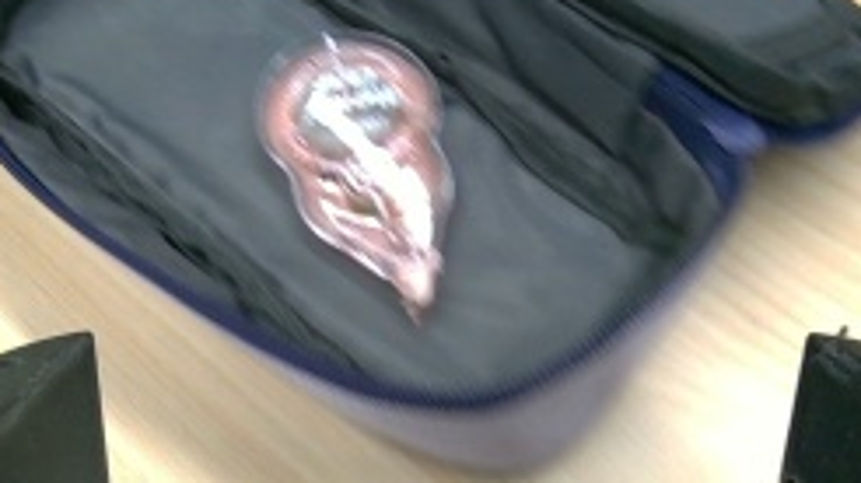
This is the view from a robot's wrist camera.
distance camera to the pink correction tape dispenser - 22.9 cm
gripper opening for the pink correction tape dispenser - 4.5 cm
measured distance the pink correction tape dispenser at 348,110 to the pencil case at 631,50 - 8.2 cm
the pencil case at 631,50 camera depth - 19.1 cm
